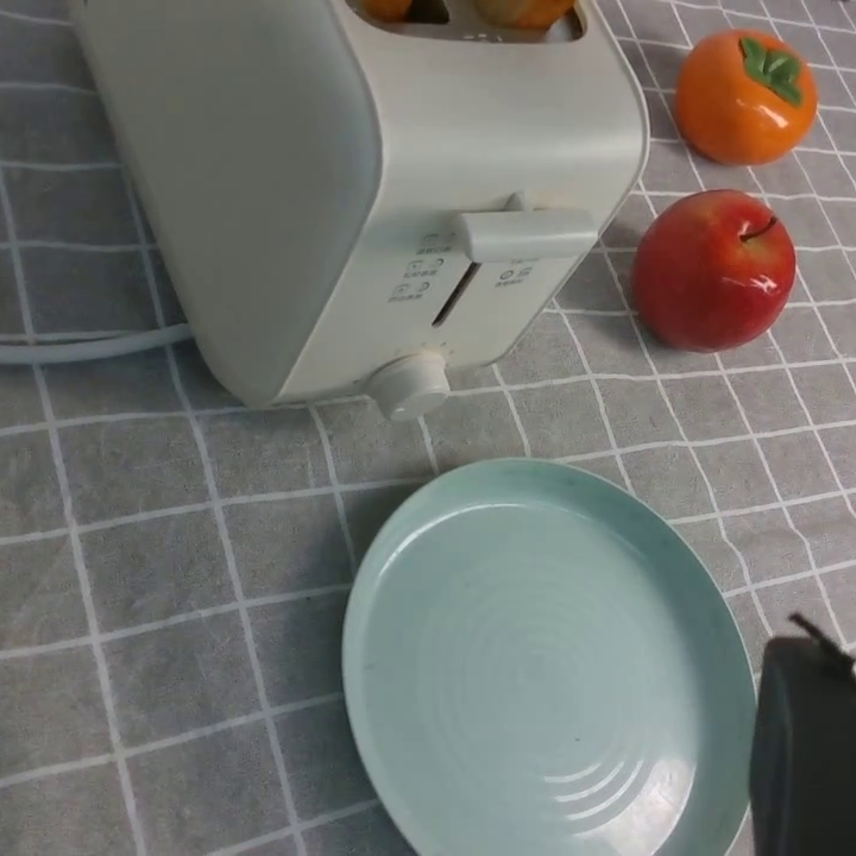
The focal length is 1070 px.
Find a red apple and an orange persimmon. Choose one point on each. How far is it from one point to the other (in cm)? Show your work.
Red apple: pixel (716, 265), depth ≈ 51.3 cm
Orange persimmon: pixel (748, 99), depth ≈ 61.2 cm
Gap in the image plane ≈ 11.6 cm
Depth gap = 61.2 - 51.3 = 9.9 cm
Distance = sqrt(gap in the image plane^2 + depth gap^2) = sqrt(11.6^2 + 9.9^2) = 15.3 cm
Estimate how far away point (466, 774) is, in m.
0.396
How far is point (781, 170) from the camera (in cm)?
69.4
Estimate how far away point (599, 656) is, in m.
0.449
